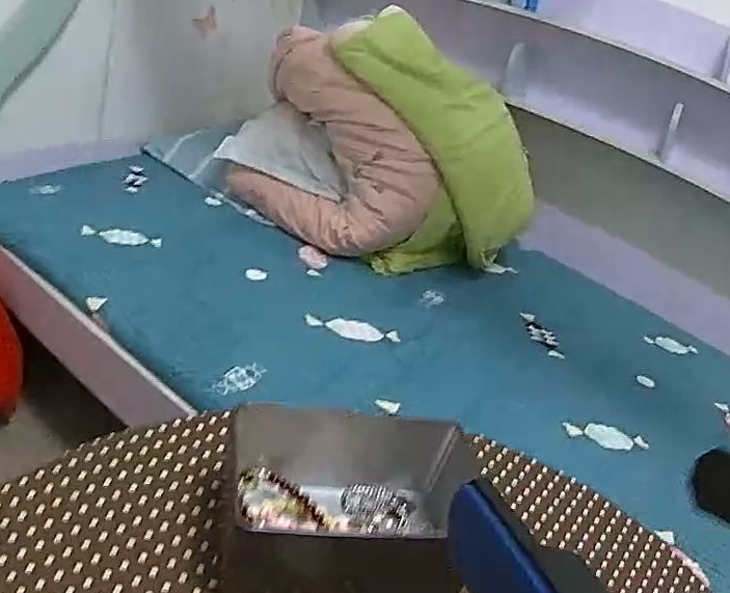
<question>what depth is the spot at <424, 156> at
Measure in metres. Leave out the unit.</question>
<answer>1.35</answer>
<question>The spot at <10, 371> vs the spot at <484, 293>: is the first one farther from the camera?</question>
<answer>nope</answer>
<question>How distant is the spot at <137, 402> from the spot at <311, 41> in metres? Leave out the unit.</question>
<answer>0.93</answer>
